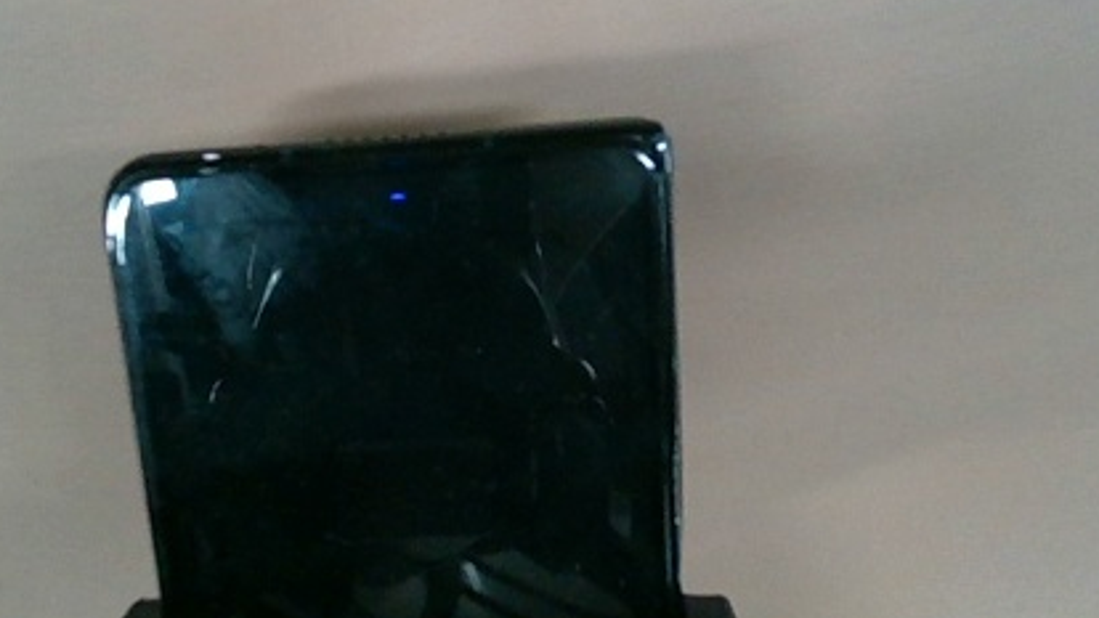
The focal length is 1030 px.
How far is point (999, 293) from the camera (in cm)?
19.1
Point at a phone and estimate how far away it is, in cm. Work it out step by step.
Position in the image: (399, 346)
Edges: (149, 507), (674, 493)
Size in the image = sqrt((674 - 149)**2 + (507 - 493)**2) = 525 px
Physical size ~ 6.9 cm
Distance from the camera = focal length * physical size / size in the image = 1030 * 6.9 / 525 = 13.5 cm
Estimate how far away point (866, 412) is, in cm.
19.7
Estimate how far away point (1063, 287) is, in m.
0.193
